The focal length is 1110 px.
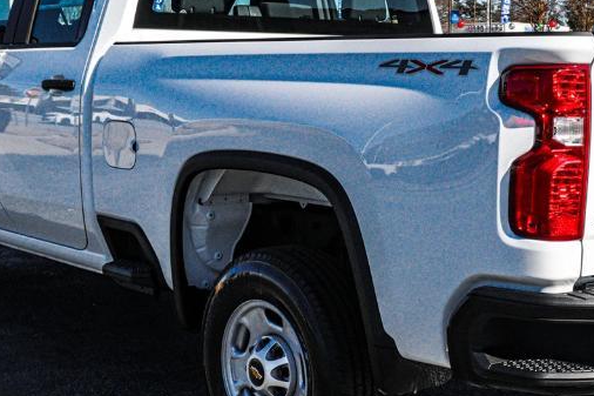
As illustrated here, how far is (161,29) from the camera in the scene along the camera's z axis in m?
4.92

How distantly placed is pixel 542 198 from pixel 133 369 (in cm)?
295

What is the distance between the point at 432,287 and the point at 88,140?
2069mm

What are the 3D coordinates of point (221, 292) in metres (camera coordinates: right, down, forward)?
(-0.27, 0.33, 3.95)

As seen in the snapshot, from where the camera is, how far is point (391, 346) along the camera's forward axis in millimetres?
3341

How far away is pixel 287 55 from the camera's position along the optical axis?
373 cm

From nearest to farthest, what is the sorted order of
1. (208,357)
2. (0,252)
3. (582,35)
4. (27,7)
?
(582,35) < (208,357) < (27,7) < (0,252)

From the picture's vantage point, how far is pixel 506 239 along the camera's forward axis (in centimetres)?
294

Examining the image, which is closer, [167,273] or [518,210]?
[518,210]

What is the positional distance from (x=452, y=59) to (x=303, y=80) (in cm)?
69

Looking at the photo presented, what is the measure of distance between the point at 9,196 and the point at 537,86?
3.25 meters

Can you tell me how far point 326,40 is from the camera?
11.9 feet

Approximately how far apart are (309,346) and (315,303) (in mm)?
138

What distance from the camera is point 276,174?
371 cm

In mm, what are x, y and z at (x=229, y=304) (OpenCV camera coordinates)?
(-237, 377, 3932)

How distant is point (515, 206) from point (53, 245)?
289 cm

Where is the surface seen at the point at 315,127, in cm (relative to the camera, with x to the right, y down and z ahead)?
(6, -22, 351)

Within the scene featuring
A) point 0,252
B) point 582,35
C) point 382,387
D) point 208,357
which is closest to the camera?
point 582,35

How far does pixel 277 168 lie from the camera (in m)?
3.68

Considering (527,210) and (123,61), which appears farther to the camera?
(123,61)

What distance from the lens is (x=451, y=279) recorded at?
3091 millimetres

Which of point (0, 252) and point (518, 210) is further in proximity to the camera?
point (0, 252)

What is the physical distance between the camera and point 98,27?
4.83 m
